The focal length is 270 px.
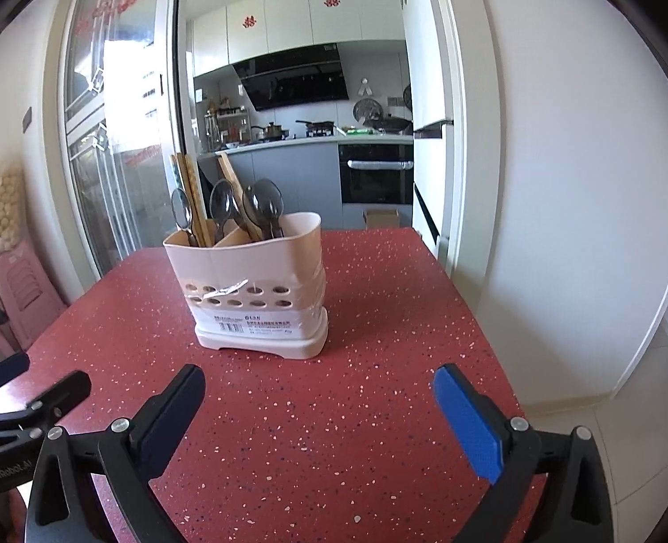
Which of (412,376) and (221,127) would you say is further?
(221,127)

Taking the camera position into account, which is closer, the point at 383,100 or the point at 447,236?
the point at 447,236

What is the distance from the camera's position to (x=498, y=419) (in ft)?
0.20

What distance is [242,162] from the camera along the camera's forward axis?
197.7cm

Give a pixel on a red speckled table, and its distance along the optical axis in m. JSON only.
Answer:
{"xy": [371, 430], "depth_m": 0.194}

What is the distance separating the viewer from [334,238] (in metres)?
0.58

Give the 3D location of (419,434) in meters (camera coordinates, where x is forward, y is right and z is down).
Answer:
(0.184, 0.071, 0.130)

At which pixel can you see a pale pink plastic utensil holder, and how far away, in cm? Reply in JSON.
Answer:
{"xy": [260, 292], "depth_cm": 24.2}

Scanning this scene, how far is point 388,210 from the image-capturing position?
193.1cm

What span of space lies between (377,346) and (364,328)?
3.4cm

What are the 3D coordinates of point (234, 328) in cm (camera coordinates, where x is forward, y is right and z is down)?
(26.8, -10.3, 5.9)

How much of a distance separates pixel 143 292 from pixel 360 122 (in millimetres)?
2263

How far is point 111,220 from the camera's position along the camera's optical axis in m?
0.72

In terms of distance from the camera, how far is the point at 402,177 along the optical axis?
6.045 feet

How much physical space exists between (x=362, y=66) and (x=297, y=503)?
2620mm

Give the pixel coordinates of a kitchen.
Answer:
(308,119)

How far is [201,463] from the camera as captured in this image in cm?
16.0

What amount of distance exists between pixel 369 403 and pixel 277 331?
0.371ft

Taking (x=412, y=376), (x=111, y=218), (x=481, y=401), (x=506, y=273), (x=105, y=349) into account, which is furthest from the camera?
(x=111, y=218)

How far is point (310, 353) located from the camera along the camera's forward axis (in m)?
0.27
